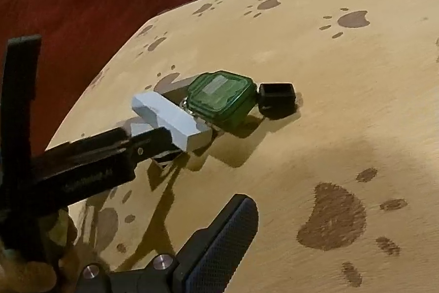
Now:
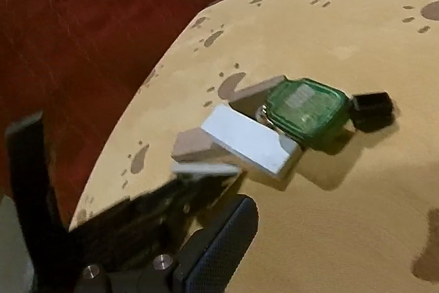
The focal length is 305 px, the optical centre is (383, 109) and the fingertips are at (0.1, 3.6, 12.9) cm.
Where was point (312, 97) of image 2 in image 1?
[224, 84]
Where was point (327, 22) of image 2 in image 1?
[255, 30]
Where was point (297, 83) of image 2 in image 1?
[214, 74]
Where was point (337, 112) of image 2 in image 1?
[244, 95]
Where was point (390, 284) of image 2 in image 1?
[276, 250]
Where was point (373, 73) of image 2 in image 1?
[287, 72]
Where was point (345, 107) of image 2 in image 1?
[251, 92]
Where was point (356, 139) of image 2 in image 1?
[262, 125]
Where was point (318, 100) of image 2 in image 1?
[229, 86]
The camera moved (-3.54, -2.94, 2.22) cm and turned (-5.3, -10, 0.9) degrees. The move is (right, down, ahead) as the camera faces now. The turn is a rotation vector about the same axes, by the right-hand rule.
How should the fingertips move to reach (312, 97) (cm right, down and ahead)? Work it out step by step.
In image 1: (224, 84)
Lens distortion: noticeable, but triangulation still works here
Without the rotation = (224, 84) rotated by (5.3, 10, -0.9) degrees = (285, 60)
Disparity in y = 60 − 97 = -37 px
Pixels from centre = 60 − 109 = -49 px
Depth = (focal length × move down − pixels from centre × move ahead) / disparity = (305 × (-2.94) − (-49) × 2.22) / (-37) = (-896.7 − (-108.78)) / (-37) = -787.92 / (-37) = 21.3 cm
Right of the camera ≈ -5.1 cm
Down from the camera ≈ -0.9 cm
From the fingertips = (right, down, depth) − fingertips = (-5.1, -0.9, 21.3) − (0.1, 3.6, 12.9) = (-5.2, -4.5, 8.4) cm
Between the fingers? no
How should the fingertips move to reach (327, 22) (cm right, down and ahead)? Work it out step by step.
In image 1: (255, 30)
Lens distortion: too large to triangulate
Depth ≈ 34.9 cm
Right of the camera ≈ -6.7 cm
Down from the camera ≈ -10.3 cm
From the fingertips = (right, down, depth) − fingertips = (-6.7, -10.3, 34.9) − (0.1, 3.6, 12.9) = (-6.8, -13.9, 22.0) cm
Between the fingers? no
